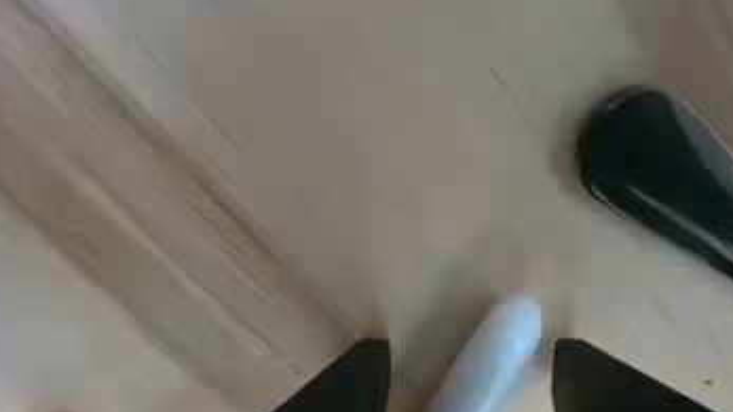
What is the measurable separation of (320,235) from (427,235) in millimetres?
15

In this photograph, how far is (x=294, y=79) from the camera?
8.5 centimetres

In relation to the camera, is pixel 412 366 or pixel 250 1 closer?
pixel 250 1

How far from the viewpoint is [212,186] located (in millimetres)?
91

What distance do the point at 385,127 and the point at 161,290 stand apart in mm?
39

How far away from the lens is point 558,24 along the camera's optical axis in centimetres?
8.2

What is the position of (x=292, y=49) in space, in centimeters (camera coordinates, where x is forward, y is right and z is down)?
(8.3, -0.8, -1.8)

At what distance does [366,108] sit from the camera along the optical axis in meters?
0.086

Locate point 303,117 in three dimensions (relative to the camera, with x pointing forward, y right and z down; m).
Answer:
(0.087, -0.008, -0.011)

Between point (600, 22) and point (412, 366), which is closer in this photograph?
point (600, 22)

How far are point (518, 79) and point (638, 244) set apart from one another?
1.22 inches

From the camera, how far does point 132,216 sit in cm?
9.3

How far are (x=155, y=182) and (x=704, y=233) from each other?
0.243 ft

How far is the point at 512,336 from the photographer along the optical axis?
9.9 cm

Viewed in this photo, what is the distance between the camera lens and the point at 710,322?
0.331ft

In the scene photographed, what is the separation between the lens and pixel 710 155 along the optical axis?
3.52 inches

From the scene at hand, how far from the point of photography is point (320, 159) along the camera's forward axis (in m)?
0.089

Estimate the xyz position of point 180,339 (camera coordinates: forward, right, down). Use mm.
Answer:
(100, -27, 19)

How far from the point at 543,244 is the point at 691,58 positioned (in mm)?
30

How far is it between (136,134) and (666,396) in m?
0.073
